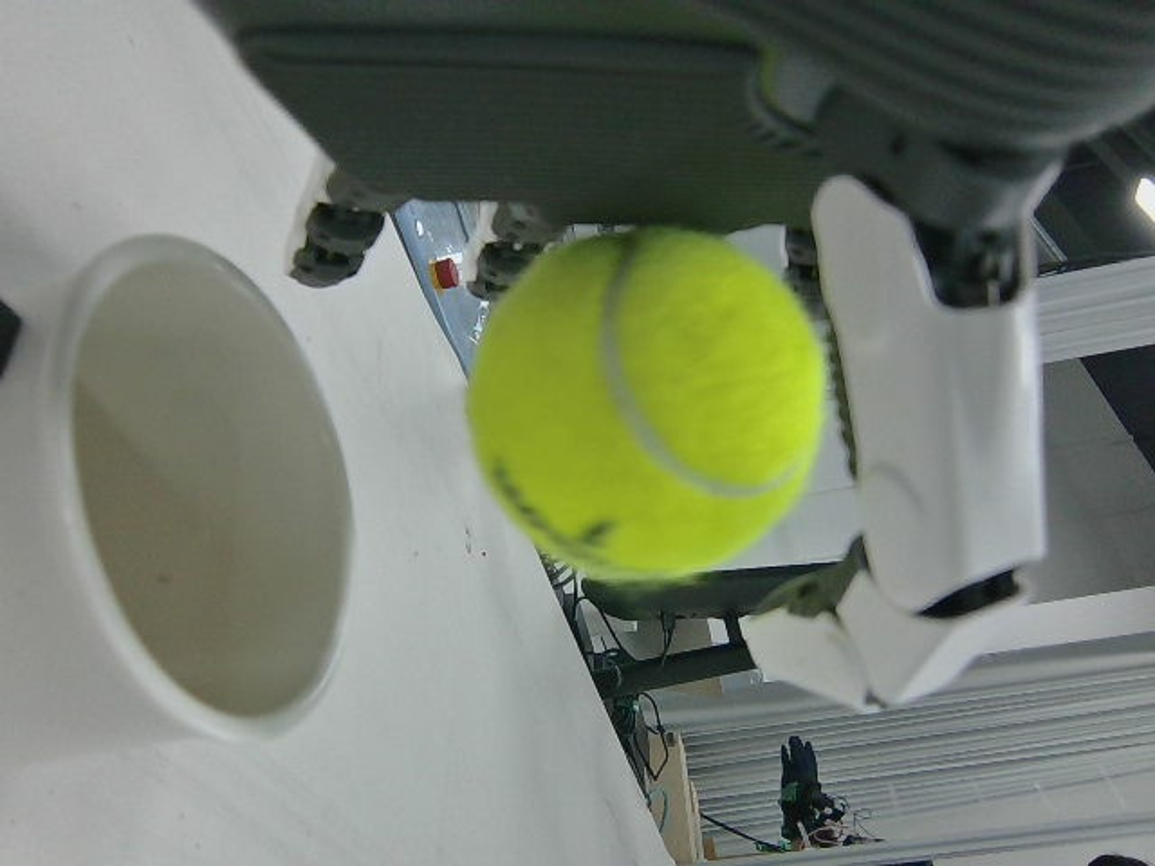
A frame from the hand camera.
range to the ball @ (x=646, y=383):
3.9 inches
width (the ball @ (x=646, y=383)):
2.0 inches
